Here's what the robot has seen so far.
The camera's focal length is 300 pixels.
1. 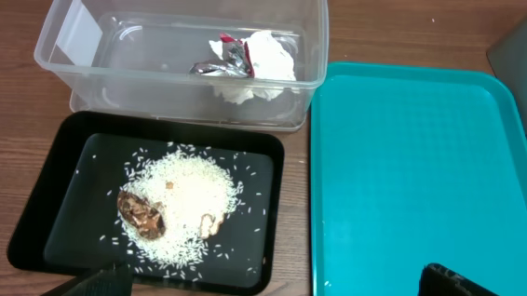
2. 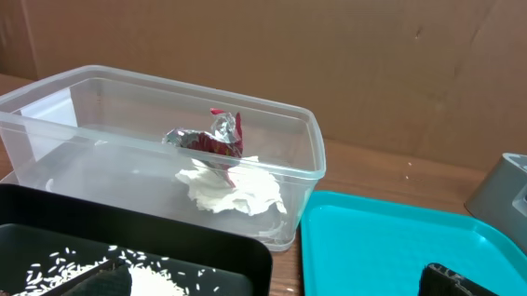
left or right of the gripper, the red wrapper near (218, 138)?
Left.
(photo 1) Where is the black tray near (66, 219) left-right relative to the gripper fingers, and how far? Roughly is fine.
Left 25 centimetres.
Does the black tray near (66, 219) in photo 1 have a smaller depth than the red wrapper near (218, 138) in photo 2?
No.
